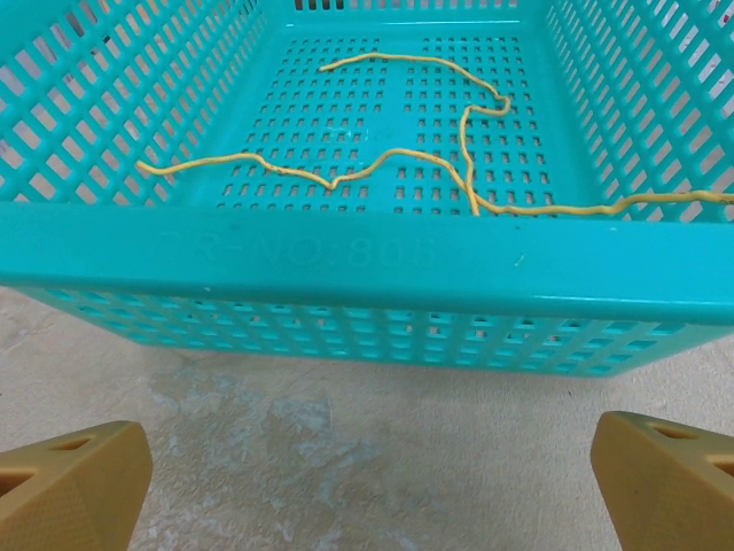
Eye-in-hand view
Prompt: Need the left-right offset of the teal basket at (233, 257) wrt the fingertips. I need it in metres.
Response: 0.021 left

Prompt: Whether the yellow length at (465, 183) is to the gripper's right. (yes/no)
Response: yes

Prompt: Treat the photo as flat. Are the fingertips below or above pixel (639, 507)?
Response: above

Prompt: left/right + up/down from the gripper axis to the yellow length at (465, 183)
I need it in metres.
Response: 0.042 right / 0.022 up

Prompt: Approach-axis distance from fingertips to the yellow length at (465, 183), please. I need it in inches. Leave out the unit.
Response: 4.8

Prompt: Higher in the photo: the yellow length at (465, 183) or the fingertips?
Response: the yellow length at (465, 183)

